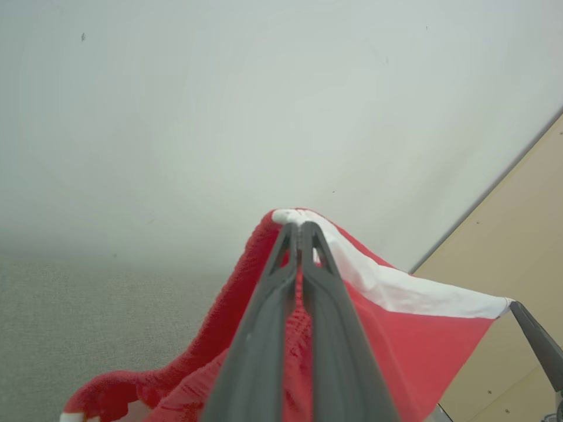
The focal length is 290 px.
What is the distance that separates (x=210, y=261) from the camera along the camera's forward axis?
2.263ft

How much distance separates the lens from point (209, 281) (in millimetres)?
717

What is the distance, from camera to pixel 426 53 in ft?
2.19

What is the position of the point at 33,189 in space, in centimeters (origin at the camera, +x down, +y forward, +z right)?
(-3.1, 42.7, -36.5)

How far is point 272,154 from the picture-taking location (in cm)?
61.9

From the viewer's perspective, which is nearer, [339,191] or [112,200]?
[112,200]

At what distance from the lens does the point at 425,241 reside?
975 mm

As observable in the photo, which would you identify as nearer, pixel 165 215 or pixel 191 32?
pixel 191 32

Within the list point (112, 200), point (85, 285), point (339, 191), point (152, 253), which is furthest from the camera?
point (339, 191)

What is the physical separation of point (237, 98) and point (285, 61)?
4.35 inches

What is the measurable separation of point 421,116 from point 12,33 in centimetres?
84.1

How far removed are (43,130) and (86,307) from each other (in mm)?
249

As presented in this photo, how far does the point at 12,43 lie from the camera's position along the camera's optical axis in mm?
341

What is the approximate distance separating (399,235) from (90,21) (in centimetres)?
92.5

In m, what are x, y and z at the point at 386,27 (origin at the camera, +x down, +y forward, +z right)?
(-0.378, 0.580, 0.216)

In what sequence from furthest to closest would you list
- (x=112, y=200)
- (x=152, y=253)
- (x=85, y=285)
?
(x=152, y=253) → (x=112, y=200) → (x=85, y=285)

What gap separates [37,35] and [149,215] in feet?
0.99

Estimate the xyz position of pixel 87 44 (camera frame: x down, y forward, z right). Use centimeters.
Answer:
(-21.6, 38.0, -25.2)

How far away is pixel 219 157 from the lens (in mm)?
563

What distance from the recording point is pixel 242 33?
46.7 cm

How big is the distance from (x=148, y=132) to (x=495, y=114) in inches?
37.00

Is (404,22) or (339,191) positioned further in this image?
(339,191)

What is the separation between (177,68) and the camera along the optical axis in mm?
449
